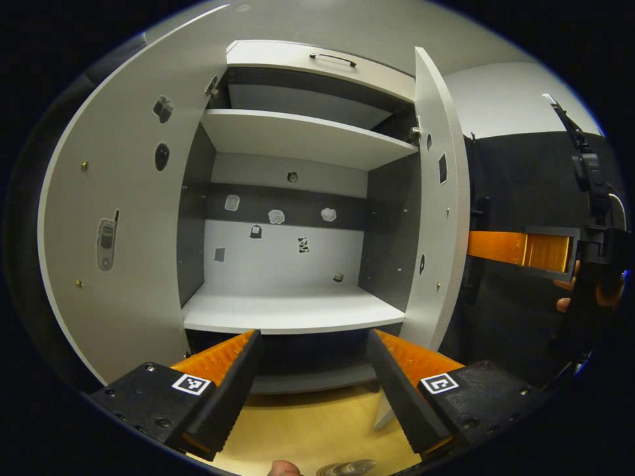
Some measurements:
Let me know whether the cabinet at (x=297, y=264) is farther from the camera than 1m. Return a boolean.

False

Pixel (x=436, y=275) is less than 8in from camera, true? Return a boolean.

False

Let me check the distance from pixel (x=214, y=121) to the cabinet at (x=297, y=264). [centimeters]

Around 48.5cm, point to point.

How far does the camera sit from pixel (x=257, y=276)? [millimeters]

Close to 589mm.

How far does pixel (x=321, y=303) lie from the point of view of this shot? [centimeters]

About 48.3cm from the camera.

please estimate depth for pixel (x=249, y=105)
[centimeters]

Depth: 50.7cm.

